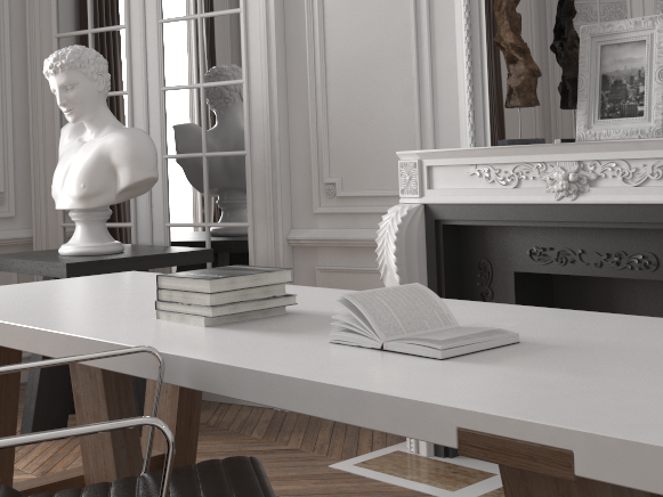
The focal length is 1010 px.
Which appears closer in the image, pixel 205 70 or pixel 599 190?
pixel 599 190

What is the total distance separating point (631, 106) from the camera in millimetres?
3571

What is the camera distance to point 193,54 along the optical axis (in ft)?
15.6

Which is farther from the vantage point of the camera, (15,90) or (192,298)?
(15,90)

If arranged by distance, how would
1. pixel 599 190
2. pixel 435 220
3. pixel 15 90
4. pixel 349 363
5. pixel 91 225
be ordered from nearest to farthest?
pixel 349 363 → pixel 599 190 → pixel 435 220 → pixel 91 225 → pixel 15 90

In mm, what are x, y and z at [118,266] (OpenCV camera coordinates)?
(-874, 74, 4106)

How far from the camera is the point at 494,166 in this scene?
11.8 feet

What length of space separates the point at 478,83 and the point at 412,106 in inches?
13.8

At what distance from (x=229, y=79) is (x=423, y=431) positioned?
11.1 ft

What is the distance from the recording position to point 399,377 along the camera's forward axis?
165 cm

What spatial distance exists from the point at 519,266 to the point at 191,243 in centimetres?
176

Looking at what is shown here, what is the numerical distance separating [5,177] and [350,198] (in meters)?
2.00

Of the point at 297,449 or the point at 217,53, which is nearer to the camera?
the point at 297,449

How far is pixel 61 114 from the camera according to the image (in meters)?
5.18

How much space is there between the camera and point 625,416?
1.38 metres

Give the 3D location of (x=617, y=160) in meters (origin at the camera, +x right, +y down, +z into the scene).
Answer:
(0.90, -0.28, 3.28)

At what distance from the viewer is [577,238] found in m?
3.53

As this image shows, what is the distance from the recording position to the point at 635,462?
50.2 inches

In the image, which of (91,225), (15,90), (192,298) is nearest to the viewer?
(192,298)

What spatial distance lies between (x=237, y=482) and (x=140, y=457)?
3.83 ft

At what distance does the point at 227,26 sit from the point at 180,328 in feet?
8.93

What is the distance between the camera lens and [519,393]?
152 centimetres

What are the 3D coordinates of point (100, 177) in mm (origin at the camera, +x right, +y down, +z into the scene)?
(-977, -300, 4214)
